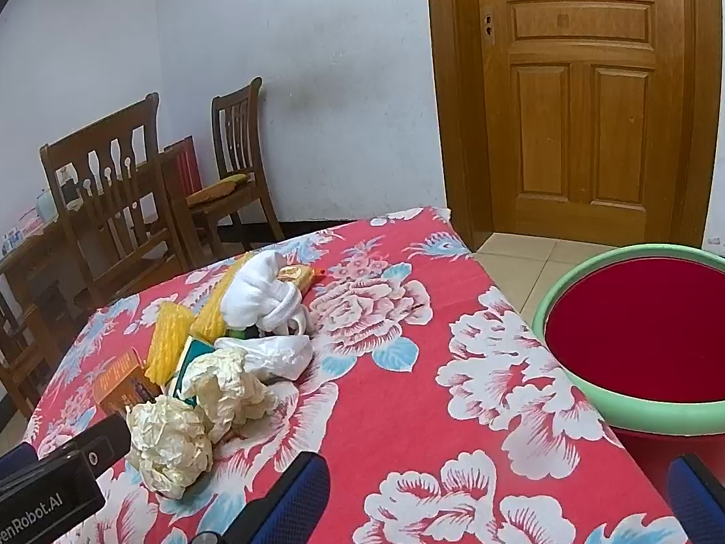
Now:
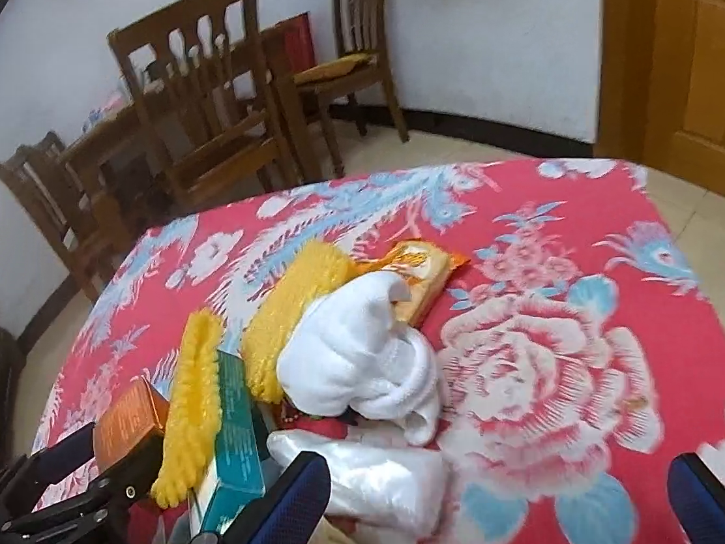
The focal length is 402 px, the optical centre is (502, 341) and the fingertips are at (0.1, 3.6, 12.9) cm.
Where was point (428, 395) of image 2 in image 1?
[297, 306]
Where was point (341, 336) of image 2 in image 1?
[253, 275]
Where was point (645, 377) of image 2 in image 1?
[424, 296]
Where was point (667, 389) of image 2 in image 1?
[439, 298]
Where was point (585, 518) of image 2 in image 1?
[388, 356]
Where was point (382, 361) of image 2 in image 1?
[273, 287]
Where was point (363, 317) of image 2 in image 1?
[264, 265]
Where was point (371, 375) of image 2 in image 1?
[268, 296]
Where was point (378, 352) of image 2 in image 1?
[271, 282]
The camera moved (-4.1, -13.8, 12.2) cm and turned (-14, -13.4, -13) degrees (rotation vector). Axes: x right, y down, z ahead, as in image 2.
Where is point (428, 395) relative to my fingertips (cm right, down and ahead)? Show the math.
Match in image 1: (297, 306)
Lens distortion: significant, but it mostly cancels in the depth
Corrected for the turn = (297, 306) rotated by (14, 13.4, 13) degrees = (419, 176)
Disparity in y = 176 - 395 = -219 px
Pixels from centre = 176 - 341 = -165 px
Depth = (focal length * move down - pixels from centre * move ahead) / disparity = (402 * (-13.8) - (-165) * 12.2) / (-219) = (-5547.6 - (-2013)) / (-219) = -3534.6 / (-219) = 16.1 cm
Right of the camera = (x - centre x) * depth / focal length = (428 - 502) * 16.1 / 402 = -3.0 cm
Down from the camera = (y - centre y) * depth / focal length = (395 - 341) * 16.1 / 402 = 2.2 cm
From the fingertips = (right, down, depth) - fingertips = (-3.0, 2.2, 16.1) - (0.1, 3.6, 12.9) = (-3.1, -1.4, 3.2) cm
Between the fingers? no
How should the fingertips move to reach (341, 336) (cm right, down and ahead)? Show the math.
Match in image 1: (253, 275)
Lens distortion: too large to triangulate
Depth ~ 13.2 cm
Right of the camera ~ -5.6 cm
Down from the camera ~ -0.2 cm
From the fingertips = (right, down, depth) - fingertips = (-5.6, -0.2, 13.2) - (0.1, 3.6, 12.9) = (-5.7, -3.8, 0.3) cm
Between the fingers? no
